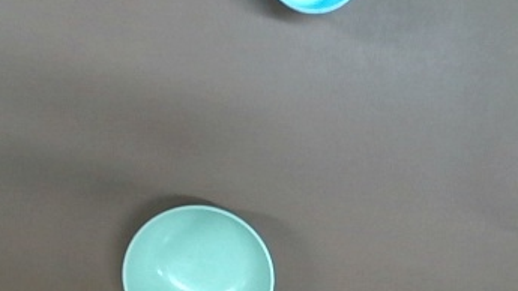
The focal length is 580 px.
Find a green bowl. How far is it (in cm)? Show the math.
Position in the image: (197, 267)
Opposite edges: (123, 277), (274, 277)
Span in pixels = 274 − 123 = 151 px
Real span ≈ 13.9 cm
Distance = focal length × real span ÷ span in pixels = 580 × 13.9 ÷ 151 = 53.4 cm
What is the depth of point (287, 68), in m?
0.523
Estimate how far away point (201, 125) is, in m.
0.539
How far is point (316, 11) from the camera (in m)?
0.477
